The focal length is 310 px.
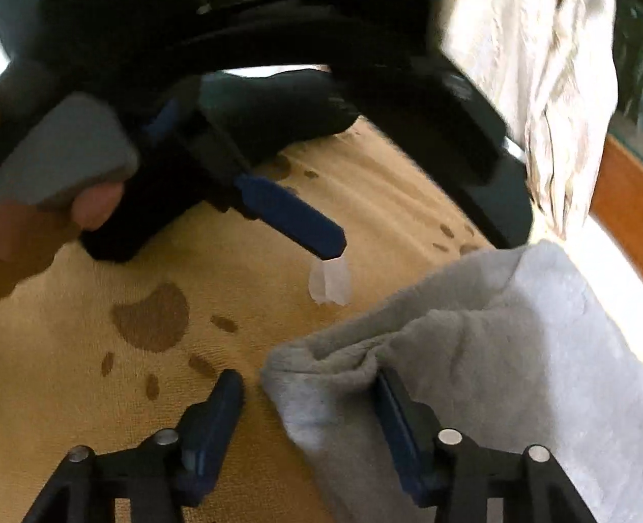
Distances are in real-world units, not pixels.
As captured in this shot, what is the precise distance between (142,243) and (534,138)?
454 mm

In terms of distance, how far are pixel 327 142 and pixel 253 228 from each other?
0.158 metres

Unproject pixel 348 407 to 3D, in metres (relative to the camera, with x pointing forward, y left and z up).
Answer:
(0.106, -0.010, -0.053)

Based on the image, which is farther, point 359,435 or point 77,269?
point 77,269

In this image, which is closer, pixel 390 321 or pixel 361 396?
pixel 361 396

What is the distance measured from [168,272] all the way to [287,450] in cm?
10.3

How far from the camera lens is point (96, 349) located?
107 millimetres

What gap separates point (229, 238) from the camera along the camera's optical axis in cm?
17.2

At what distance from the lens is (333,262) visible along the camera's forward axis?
0.177 m

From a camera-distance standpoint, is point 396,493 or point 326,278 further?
point 326,278

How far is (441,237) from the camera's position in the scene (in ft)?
0.739

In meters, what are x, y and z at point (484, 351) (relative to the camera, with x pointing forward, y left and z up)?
(0.139, -0.083, -0.043)

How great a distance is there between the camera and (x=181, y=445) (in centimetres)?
6.6

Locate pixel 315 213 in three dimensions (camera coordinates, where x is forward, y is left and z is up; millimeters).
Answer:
(139, 3, 21)

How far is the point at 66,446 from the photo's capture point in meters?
0.074

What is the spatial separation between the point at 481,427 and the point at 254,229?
16.2 cm

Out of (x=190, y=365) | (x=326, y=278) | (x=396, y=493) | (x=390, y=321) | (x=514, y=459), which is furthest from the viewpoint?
(x=326, y=278)

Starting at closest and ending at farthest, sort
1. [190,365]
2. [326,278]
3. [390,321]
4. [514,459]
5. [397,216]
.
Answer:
[514,459] → [190,365] → [390,321] → [326,278] → [397,216]

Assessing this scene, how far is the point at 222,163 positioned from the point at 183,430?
102 mm

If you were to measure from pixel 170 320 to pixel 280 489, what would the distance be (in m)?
0.086

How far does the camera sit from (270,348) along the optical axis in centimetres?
13.1

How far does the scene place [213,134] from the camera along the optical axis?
0.119m

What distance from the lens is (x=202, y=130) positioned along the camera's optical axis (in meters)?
0.116
